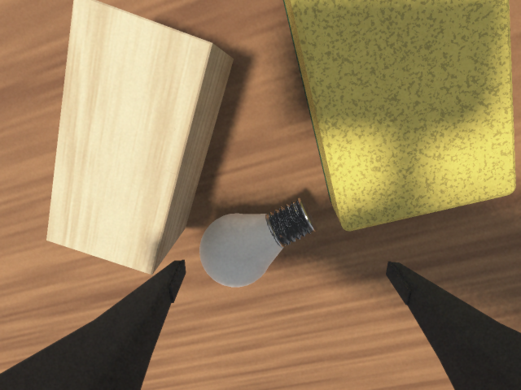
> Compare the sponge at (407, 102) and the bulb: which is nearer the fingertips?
the bulb
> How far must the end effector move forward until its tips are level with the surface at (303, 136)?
0.037 m
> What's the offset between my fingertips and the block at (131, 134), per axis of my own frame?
left: 0.052 m; up: 0.052 m; back: 0.003 m
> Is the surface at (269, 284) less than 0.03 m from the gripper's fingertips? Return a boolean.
false
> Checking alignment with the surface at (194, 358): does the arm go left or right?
left
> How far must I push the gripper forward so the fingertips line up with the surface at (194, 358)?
0.037 m
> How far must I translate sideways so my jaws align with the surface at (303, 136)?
right: 0.009 m
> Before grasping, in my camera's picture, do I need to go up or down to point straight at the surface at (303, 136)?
up
